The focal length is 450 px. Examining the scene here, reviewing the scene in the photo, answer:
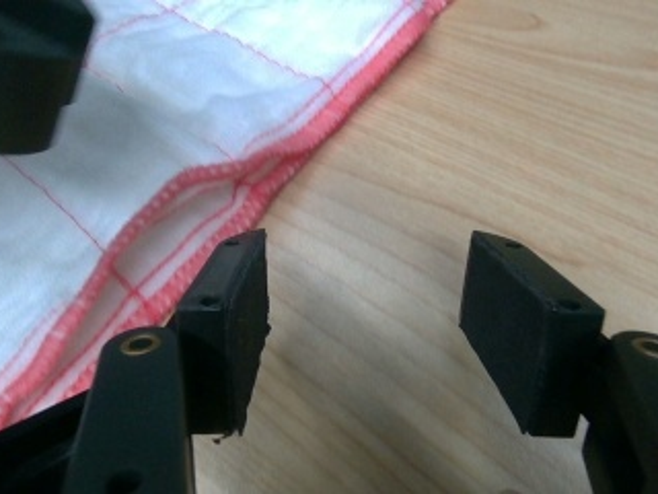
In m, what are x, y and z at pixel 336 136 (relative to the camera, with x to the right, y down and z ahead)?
(0.002, -0.037, 0.151)

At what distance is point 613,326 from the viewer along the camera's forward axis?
0.113 m

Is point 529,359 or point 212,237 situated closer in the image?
point 529,359

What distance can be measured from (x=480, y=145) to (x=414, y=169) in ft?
0.078

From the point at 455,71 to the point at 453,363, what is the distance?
0.107 meters

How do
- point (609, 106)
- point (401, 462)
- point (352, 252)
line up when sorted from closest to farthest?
point (401, 462), point (352, 252), point (609, 106)

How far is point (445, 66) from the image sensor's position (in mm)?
165

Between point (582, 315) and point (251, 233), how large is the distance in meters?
0.061

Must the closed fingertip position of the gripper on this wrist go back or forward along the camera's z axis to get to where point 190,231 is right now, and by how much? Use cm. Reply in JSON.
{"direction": "forward", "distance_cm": 2.2}

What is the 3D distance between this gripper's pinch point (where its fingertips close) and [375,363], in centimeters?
2.3

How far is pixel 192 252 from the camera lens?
0.130m

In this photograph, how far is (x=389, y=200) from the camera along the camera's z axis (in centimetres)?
13.7

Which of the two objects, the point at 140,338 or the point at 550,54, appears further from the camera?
the point at 550,54

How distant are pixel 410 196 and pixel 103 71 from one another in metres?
0.116

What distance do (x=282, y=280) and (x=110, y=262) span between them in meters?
0.049

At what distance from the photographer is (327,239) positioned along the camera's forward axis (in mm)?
131

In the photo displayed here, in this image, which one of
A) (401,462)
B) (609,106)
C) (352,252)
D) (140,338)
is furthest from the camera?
(609,106)

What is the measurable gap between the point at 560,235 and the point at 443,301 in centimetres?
4.0

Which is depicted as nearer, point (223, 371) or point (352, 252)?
point (223, 371)

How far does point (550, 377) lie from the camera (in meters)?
0.069

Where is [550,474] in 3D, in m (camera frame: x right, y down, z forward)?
(0.048, 0.050, 0.098)

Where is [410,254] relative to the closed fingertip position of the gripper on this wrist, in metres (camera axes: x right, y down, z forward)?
(0.016, -0.004, 0.015)

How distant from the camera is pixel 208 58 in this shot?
16.1 cm

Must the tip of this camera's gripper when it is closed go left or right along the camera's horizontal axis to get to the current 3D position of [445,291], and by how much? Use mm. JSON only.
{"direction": "right", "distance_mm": 24}

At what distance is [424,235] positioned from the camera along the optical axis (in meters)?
0.130

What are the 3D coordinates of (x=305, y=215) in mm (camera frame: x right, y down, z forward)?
(-7, -10, 136)

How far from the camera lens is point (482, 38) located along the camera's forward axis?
171mm
